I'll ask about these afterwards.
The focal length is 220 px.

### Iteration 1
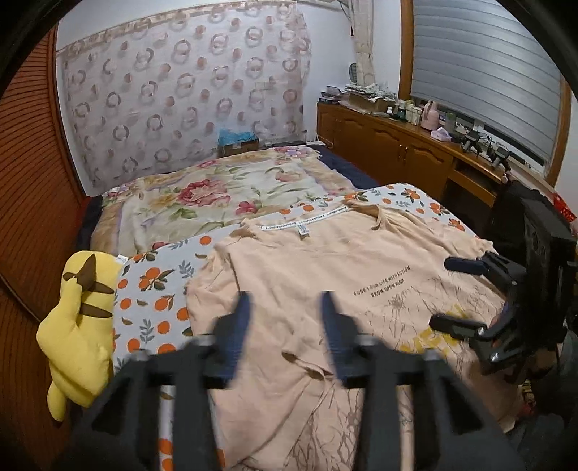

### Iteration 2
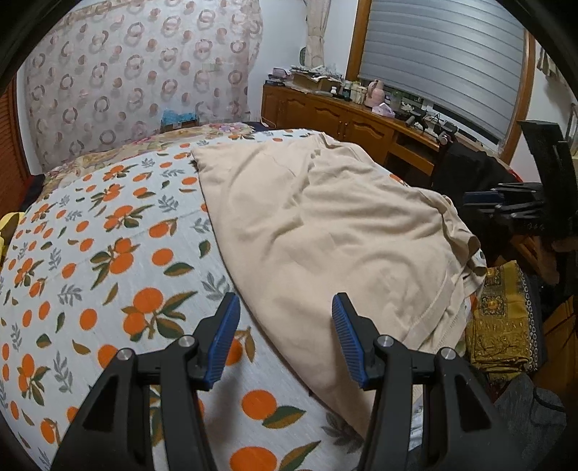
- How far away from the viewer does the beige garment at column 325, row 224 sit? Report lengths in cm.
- About 21.0 centimeters
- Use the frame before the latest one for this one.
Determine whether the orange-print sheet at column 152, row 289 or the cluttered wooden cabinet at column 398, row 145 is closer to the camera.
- The orange-print sheet
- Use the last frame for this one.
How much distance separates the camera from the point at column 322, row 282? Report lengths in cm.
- About 16.2 centimeters
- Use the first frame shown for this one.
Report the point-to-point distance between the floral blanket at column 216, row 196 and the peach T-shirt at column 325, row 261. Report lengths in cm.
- About 81.1 centimeters
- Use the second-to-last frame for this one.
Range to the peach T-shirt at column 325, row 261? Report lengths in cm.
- About 31.8 centimeters
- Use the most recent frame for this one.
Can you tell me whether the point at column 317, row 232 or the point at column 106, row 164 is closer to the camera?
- The point at column 317, row 232
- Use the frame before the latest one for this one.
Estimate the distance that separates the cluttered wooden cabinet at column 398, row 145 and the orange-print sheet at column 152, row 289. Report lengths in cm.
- About 167.2 centimeters
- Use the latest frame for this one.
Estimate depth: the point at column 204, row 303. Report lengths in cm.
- About 15.5 centimeters
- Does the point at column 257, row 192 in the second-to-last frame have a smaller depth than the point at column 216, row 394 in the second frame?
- No
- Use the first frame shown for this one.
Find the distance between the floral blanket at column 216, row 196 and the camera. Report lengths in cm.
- About 99.2 centimeters
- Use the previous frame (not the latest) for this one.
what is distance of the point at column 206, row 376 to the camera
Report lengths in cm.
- About 6.1 centimeters
